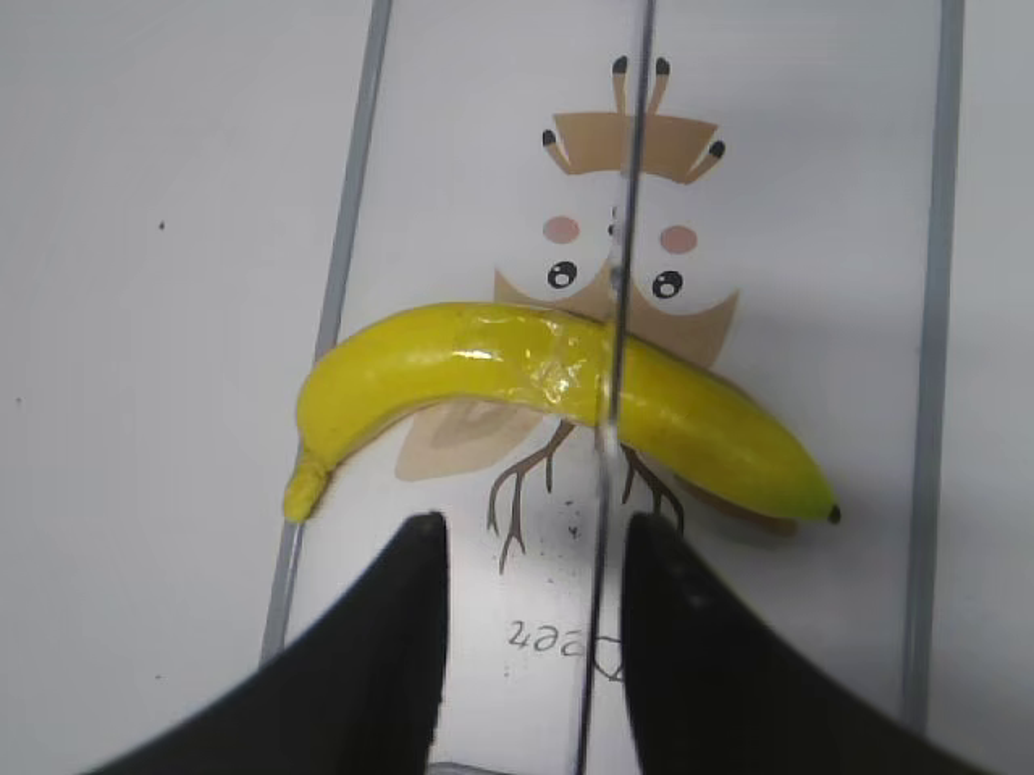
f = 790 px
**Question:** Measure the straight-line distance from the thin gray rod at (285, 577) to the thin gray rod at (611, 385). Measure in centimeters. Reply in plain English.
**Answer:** The 3D distance between the thin gray rod at (285, 577) and the thin gray rod at (611, 385) comes to 14.5 centimetres.

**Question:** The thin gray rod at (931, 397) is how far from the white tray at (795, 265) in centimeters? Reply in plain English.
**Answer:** Measured point to point, the white tray at (795, 265) and the thin gray rod at (931, 397) are 6.4 centimetres apart.

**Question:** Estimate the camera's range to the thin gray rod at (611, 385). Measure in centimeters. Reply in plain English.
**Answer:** The distance between the lens and the thin gray rod at (611, 385) is 25.7 centimetres.

